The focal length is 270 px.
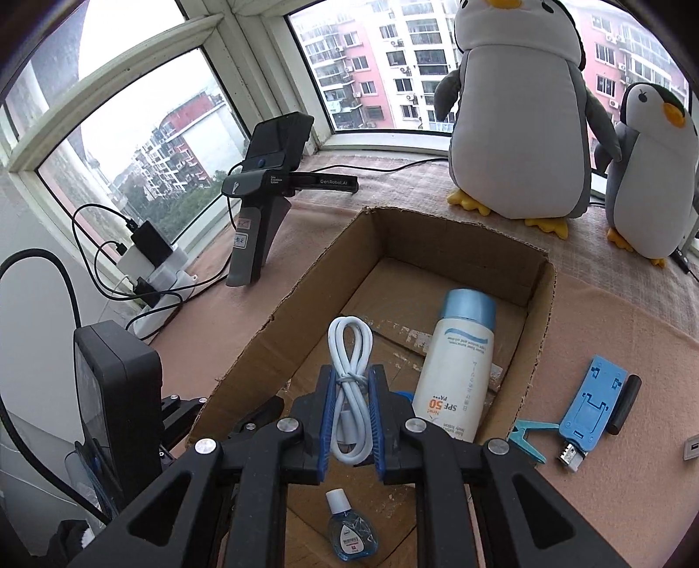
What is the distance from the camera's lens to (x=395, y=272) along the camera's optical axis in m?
0.255

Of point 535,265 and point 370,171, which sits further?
point 370,171

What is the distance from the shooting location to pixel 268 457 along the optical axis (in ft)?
0.205

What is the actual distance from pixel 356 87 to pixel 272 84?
152 mm

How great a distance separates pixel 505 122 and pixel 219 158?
47.7cm

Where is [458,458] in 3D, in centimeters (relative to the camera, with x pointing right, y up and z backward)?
(3.2, -4.7, -6.7)

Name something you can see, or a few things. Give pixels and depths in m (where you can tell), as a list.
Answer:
- coiled white cable [349, 385]
- sunscreen bottle [459, 372]: 0.155 m
- small blue dropper bottle [351, 530]: 0.128 m
- blue phone stand [589, 406]
- pink cloth [612, 349]
- teal clip [518, 436]: 0.142 m

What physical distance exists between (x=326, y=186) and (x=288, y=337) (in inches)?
7.16

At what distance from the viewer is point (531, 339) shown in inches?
5.81

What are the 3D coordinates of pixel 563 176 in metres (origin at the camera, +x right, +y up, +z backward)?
(0.212, 0.127, -0.184)

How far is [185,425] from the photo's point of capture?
0.524 ft

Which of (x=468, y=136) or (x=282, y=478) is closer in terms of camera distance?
(x=282, y=478)

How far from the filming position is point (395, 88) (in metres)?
0.337

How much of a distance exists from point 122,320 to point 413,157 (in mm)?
536

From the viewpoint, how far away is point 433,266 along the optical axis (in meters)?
0.239

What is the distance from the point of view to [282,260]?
0.324 metres

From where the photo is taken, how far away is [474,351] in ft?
0.528

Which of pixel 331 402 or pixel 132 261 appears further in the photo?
pixel 132 261
